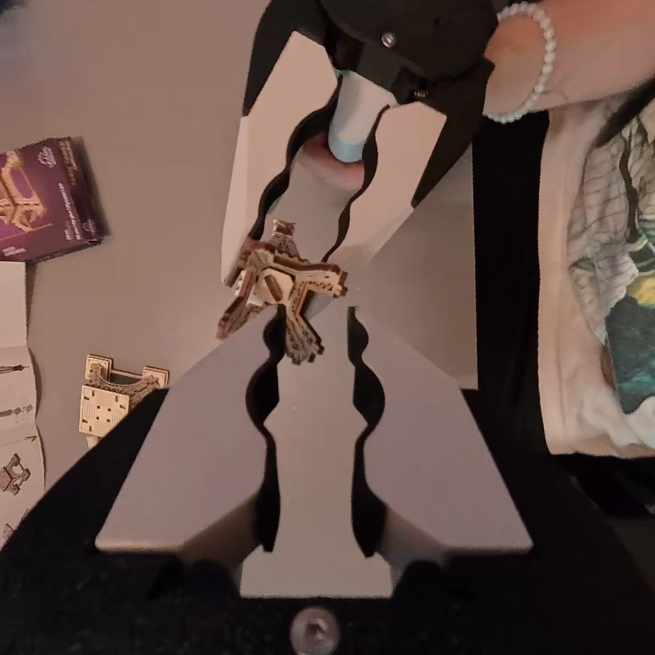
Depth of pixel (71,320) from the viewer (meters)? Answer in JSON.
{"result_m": 0.403}
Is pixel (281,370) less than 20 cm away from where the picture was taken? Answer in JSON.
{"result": false}
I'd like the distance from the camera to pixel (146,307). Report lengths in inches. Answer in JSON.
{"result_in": 15.6}
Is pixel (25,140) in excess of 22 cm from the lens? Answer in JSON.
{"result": true}
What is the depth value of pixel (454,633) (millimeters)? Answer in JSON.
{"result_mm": 48}
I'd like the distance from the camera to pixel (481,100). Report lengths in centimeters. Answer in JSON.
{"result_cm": 18.0}
